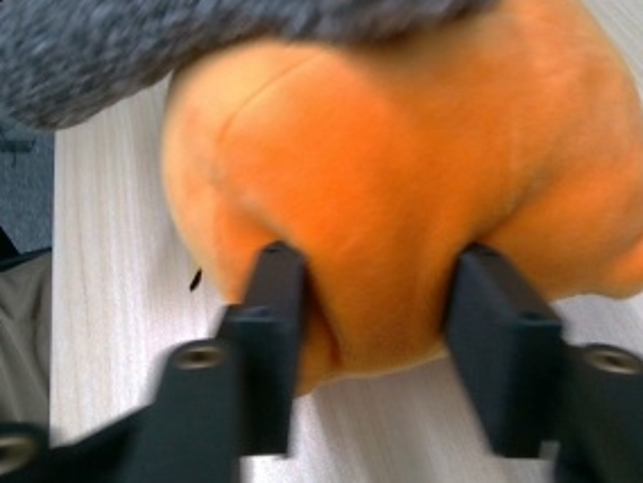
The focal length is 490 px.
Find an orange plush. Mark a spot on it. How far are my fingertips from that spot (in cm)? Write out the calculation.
Where the fingertips would meet: at (367, 269), depth ≈ 11.2 cm
Orange plush: at (383, 153), depth ≈ 8.5 cm
Forward = object depth - fingertip depth = 8.5 - 11.2 = -2.7 cm
Right of the fingertips ≈ 0.1 cm
Down from the fingertips ≈ -2.1 cm
Distance = √(forward² + right² + down²) = √((-2.7)² + 0.1² + (-2.1)²) = 3.4 cm
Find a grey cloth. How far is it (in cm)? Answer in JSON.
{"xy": [87, 37], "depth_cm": 11.6}
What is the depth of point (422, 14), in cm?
8.1
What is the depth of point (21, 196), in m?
1.10
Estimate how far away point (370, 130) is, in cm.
8.4
